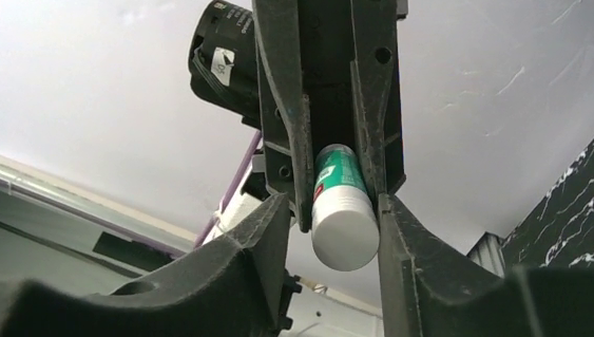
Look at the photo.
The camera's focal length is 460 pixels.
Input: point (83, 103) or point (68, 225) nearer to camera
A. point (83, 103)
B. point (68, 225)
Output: A
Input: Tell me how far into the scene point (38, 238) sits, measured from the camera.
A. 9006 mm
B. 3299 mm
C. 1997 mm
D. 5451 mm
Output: B
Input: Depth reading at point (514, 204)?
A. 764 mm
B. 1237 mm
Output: A
